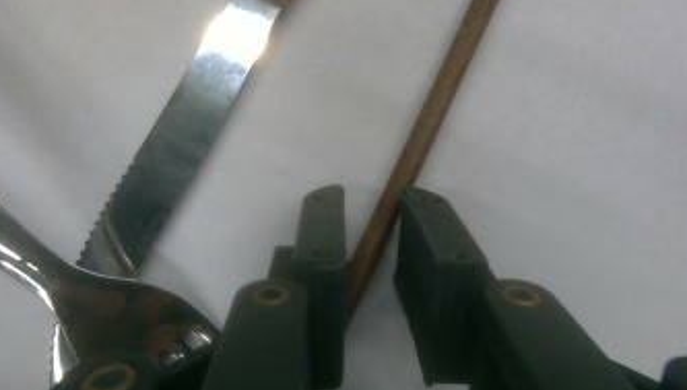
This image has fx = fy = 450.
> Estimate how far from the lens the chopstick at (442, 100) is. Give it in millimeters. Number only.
119
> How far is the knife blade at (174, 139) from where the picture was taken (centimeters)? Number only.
11.0
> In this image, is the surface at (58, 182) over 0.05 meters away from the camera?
Yes.
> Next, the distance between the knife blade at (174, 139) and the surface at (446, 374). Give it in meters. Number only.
0.082
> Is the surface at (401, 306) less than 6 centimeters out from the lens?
No.
